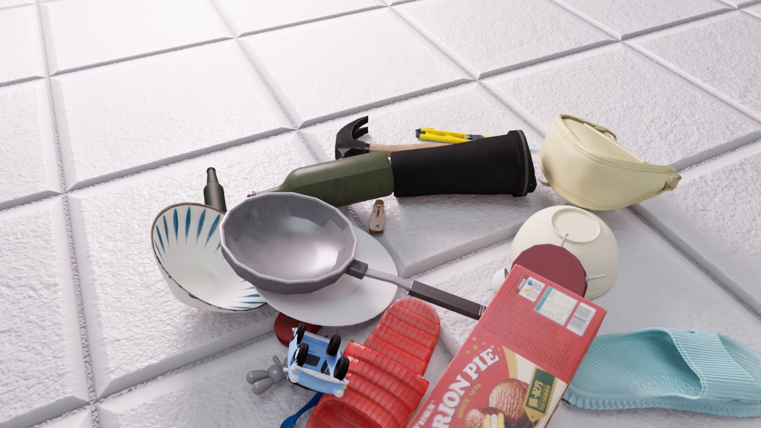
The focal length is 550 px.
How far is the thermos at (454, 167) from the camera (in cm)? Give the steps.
Opposite edges: (393, 187), (532, 162)
Actual span parallel to the image plane: about 22.4 cm
Apparent span = sqrt((532 - 393)^2 + (187 - 162)^2) = 141 px
Distance = focal length * actual span / apparent span = 550 * 22.4 / 141 = 87.4 cm
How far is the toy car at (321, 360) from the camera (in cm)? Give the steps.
Opposite edges: (288, 352), (347, 368)
Actual span parallel to the image plane: about 6.6 cm
Apparent span = sqrt((347 - 288)^2 + (368 - 352)^2) = 61 px
Distance = focal length * actual span / apparent span = 550 * 6.6 / 61 = 59.5 cm
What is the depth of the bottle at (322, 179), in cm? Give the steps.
Opposite edges: (252, 195), (390, 166)
Actual span parallel to the image plane: about 21.2 cm
Apparent span = sqrt((390 - 252)^2 + (195 - 166)^2) = 141 px
Distance = focal length * actual span / apparent span = 550 * 21.2 / 141 = 82.7 cm
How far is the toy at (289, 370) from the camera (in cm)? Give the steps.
Opposite edges: (246, 379), (348, 382)
Actual span parallel to the image plane: about 12.1 cm
Apparent span = sqrt((348 - 246)^2 + (382 - 379)^2) = 102 px
Distance = focal length * actual span / apparent span = 550 * 12.1 / 102 = 65.2 cm
